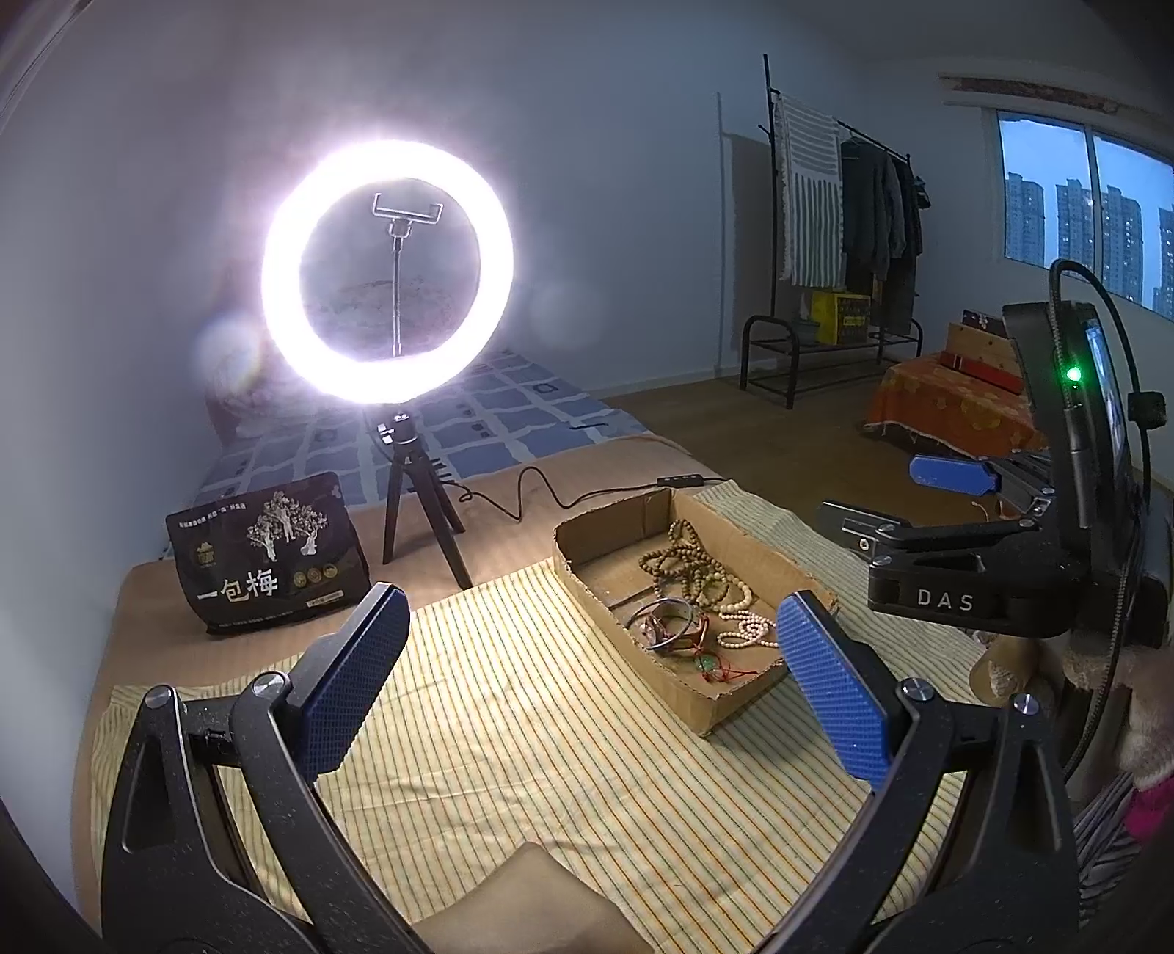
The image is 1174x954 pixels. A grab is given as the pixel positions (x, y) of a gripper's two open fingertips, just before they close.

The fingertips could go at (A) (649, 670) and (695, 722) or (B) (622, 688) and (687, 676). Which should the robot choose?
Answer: B

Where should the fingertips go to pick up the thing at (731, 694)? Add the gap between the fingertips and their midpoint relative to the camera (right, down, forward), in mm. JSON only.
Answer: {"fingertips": [[634, 704], [670, 655]], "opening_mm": 59, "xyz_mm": [52, 171, 331]}

